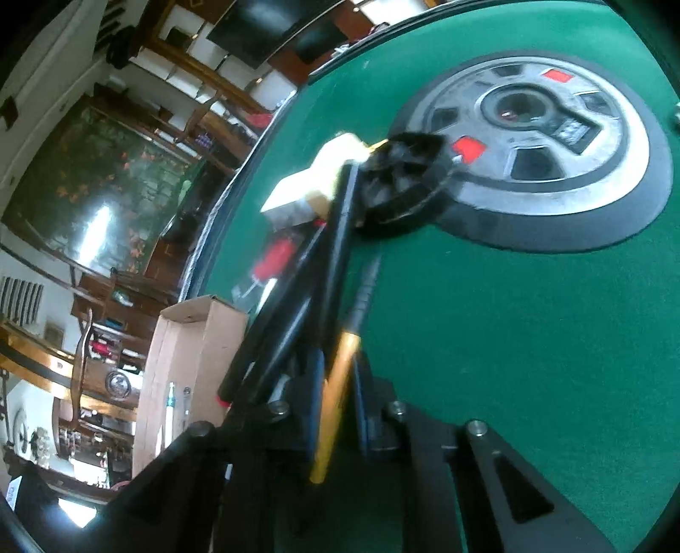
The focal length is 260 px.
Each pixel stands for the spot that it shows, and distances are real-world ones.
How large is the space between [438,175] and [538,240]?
65 millimetres

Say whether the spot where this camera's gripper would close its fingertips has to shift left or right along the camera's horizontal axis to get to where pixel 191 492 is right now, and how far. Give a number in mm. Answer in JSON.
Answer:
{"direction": "left", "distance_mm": 39}

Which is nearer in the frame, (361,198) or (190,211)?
(361,198)

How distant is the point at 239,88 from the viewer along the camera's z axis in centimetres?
211.7

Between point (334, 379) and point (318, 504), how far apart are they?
0.248 feet

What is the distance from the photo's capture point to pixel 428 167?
127mm

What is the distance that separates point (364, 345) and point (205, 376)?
11.8 centimetres

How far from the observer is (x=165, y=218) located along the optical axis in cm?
253.2

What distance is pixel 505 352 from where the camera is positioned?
9.5 centimetres

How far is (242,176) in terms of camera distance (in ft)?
1.47

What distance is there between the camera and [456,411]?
0.10 m

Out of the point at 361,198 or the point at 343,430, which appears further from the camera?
the point at 361,198

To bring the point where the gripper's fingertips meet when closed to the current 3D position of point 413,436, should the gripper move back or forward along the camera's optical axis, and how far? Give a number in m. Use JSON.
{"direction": "back", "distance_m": 0.063}

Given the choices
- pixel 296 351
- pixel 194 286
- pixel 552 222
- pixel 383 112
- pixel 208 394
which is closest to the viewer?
pixel 552 222

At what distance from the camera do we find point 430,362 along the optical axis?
0.12 metres

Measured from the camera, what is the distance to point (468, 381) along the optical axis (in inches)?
3.98

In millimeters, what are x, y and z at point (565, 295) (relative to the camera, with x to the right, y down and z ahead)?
(98, 2, 83)

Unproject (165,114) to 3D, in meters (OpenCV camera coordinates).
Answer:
(-2.295, -2.323, 2.334)

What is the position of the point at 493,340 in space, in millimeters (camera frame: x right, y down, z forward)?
(68, 22, 100)

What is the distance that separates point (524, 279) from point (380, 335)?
81mm

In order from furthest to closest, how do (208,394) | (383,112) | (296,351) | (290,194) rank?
(383,112), (290,194), (208,394), (296,351)

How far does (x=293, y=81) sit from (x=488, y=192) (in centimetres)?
286.0

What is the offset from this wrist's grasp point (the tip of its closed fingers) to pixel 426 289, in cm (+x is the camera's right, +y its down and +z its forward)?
(4.5, -3.7, 0.4)

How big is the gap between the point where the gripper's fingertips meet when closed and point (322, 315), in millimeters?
26

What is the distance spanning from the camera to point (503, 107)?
0.430 ft

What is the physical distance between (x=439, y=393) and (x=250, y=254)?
10.00 inches

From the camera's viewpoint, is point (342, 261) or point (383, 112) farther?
point (383, 112)
